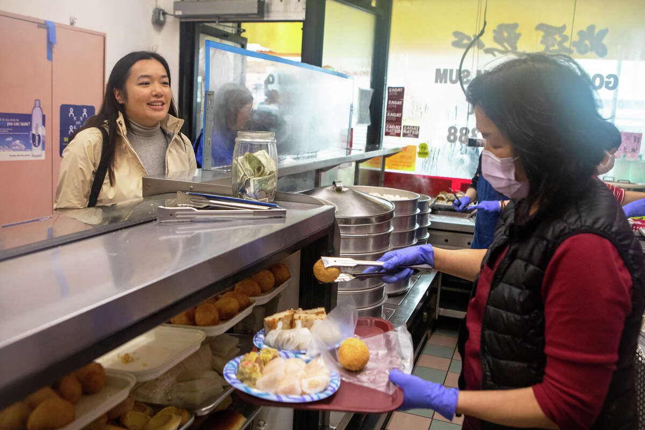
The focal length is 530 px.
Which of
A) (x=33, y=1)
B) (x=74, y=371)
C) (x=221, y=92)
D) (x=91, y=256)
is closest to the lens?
(x=74, y=371)

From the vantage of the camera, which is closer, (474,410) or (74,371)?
(74,371)

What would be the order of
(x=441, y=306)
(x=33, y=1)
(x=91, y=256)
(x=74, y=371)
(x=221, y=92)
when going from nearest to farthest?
(x=74, y=371), (x=91, y=256), (x=221, y=92), (x=33, y=1), (x=441, y=306)

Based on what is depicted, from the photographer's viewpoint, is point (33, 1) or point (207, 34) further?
point (207, 34)

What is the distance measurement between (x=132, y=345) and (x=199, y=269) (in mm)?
245

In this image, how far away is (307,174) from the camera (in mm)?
3055

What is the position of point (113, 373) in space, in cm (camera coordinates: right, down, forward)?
(-40, 31, 103)

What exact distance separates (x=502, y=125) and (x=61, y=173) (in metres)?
2.02

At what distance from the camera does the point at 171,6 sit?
499cm

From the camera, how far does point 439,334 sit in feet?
14.9

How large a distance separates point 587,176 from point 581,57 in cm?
437

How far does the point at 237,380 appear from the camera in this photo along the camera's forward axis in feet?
3.72

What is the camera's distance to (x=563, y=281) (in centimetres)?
108

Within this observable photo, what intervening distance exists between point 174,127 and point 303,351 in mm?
1888

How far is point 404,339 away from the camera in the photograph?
1.47m

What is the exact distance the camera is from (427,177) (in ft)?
18.0

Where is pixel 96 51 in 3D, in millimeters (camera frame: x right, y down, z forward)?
(-1789, -1296, 4227)

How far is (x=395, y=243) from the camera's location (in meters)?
3.11

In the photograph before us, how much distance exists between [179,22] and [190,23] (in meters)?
0.11

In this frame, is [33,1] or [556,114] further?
[33,1]

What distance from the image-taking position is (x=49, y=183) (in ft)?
13.0

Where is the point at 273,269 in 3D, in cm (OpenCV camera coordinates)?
(-15, 17, 163)

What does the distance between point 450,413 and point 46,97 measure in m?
3.72
